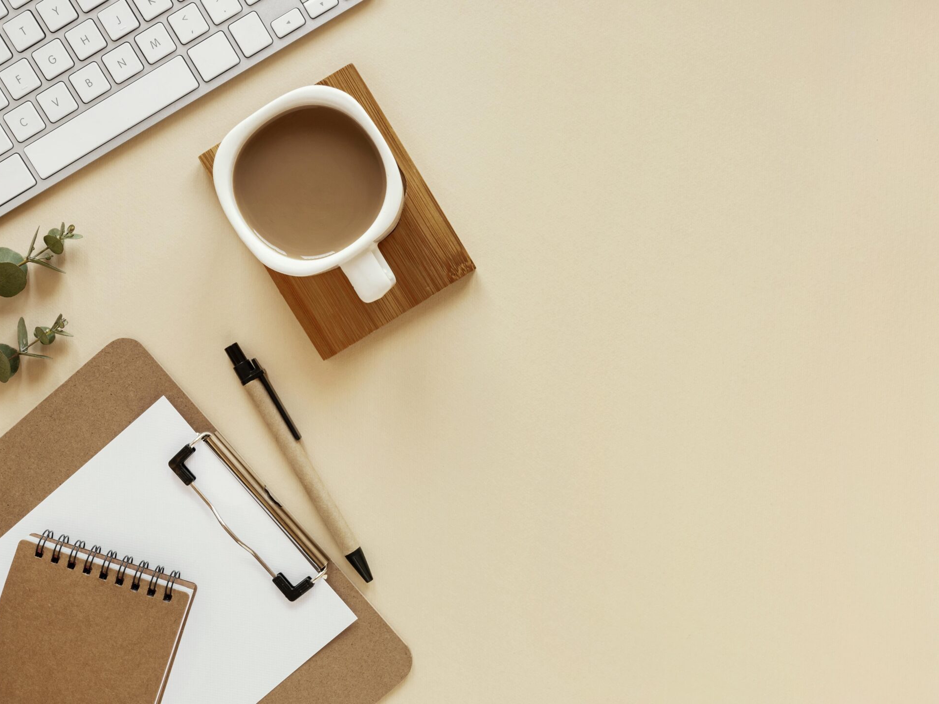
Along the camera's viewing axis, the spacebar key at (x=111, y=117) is 416 mm out.
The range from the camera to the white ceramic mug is 365 mm.
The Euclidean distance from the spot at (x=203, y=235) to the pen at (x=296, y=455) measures 123 mm.
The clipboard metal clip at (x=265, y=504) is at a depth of 436 mm.
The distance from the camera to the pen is 438 mm.
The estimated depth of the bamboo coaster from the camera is 429 mm.
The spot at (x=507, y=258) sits 442 mm from the camera.
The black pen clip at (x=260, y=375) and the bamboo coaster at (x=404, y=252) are 97 mm apart.
